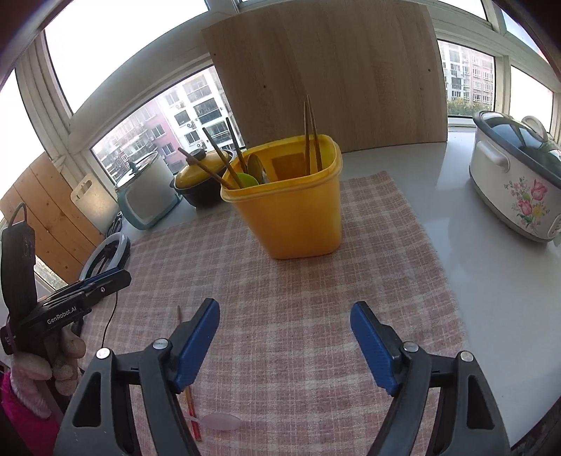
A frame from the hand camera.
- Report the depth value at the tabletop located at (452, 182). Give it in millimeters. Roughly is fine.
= 329
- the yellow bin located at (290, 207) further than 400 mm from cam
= No
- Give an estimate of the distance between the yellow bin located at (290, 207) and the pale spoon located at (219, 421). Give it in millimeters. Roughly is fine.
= 277
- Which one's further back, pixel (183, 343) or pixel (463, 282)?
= pixel (463, 282)
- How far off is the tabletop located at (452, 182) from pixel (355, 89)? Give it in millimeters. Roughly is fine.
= 296
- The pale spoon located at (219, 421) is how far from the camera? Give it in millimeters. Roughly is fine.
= 192
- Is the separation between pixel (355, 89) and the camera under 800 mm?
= Yes
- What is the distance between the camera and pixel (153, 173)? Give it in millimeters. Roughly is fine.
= 474
